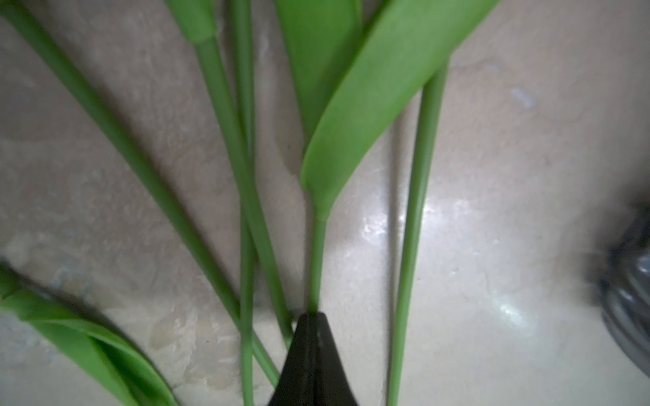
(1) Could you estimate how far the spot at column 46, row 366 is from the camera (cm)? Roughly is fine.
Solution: Approximately 11 centimetres.
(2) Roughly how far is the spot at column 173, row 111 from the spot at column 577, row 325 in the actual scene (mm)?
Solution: roughly 187 millimetres
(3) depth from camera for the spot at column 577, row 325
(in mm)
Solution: Depth: 107 millimetres.
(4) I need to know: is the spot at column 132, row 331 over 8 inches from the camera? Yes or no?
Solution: No.
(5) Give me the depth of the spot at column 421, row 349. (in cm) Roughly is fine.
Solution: Estimated at 11 centimetres.
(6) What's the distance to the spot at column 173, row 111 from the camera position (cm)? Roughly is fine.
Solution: Roughly 7 centimetres from the viewpoint.
